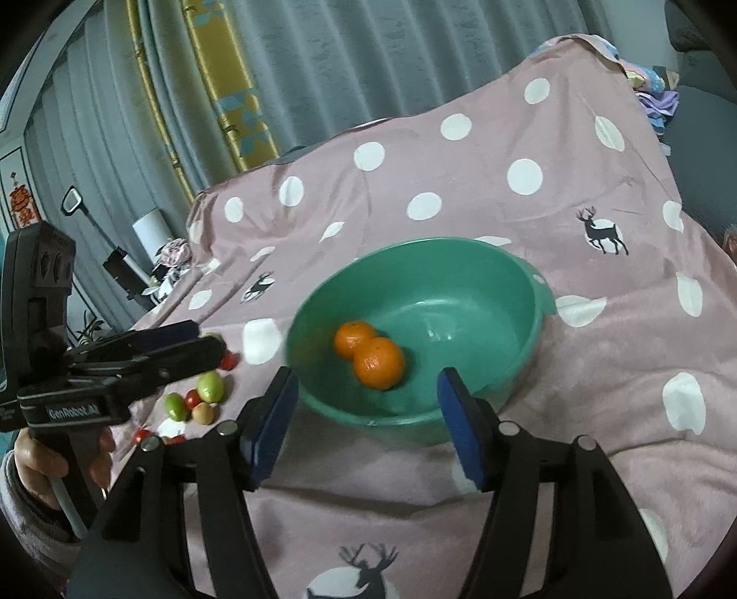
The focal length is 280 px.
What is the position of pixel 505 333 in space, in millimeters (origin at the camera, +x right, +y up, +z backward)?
(123, -29, -236)

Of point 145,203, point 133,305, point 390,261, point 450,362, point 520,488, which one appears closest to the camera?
point 520,488

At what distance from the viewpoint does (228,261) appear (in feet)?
2.148

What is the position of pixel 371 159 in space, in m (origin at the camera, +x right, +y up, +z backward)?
(0.002, 0.308, -0.557)

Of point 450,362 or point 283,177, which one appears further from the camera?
point 283,177

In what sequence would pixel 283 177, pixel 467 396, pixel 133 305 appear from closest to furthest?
1. pixel 467 396
2. pixel 283 177
3. pixel 133 305

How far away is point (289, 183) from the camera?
612 mm

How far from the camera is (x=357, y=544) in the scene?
131mm

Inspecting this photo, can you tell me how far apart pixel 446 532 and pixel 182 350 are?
17.6 cm

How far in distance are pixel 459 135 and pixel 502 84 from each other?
16.8cm

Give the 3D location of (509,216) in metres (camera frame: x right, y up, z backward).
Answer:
(0.233, 0.143, -0.417)

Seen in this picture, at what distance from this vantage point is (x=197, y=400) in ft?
0.951

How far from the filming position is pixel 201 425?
0.274m

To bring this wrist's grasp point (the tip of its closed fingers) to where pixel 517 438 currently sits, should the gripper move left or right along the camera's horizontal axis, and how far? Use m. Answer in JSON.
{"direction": "right", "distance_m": 0.041}

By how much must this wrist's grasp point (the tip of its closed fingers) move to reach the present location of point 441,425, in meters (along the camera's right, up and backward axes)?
(0.038, -0.032, -0.011)

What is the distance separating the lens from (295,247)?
60.5 centimetres

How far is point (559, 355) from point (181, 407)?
42.5 centimetres

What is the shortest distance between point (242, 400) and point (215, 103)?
1128mm

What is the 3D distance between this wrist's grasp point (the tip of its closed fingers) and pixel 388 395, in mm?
120

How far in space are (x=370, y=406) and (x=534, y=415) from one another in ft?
0.453

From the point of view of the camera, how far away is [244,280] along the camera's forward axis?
0.551 metres

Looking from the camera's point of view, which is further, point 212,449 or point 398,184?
point 398,184

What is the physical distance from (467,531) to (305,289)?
39.5cm

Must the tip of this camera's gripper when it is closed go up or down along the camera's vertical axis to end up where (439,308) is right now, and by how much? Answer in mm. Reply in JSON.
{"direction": "up", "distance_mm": 30}

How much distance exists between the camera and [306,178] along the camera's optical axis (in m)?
0.601

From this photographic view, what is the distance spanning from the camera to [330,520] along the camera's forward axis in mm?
135

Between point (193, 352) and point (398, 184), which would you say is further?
point (398, 184)
